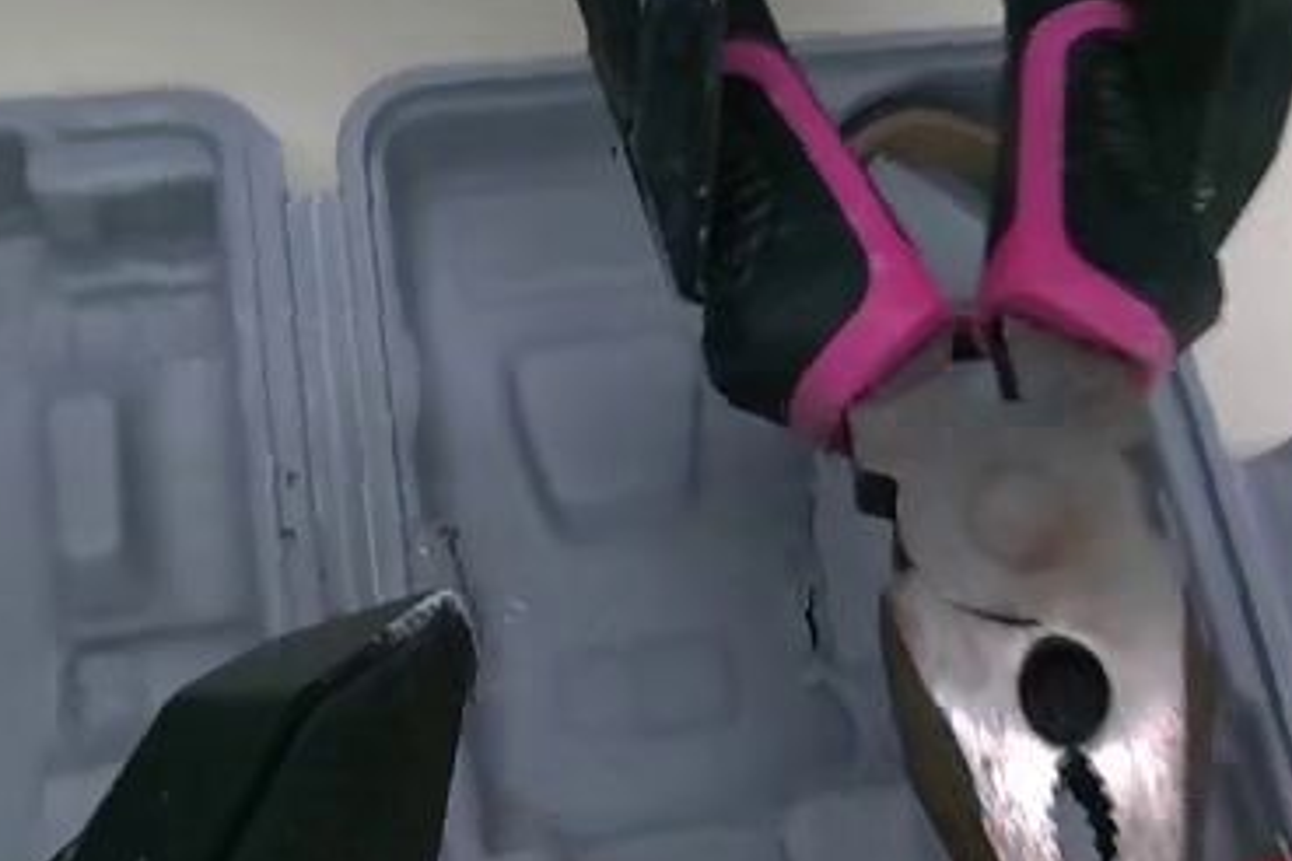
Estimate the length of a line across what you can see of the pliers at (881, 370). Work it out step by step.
Real span ≈ 4.1 cm
Edge pixels: (710, 366), (1165, 377)
Span in pixels = sqrt((1165 - 710)^2 + (377 - 366)^2) = 455 px
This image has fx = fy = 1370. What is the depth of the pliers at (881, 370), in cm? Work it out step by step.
Depth = focal length * real span / span in pixels = 1370 * 4.1 / 455 = 12.3 cm
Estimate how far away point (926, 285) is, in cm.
12.3
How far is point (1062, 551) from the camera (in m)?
0.115
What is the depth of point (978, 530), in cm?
11.6
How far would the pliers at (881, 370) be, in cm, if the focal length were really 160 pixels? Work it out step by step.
Depth = focal length * real span / span in pixels = 160 * 4.1 / 455 = 1.4 cm
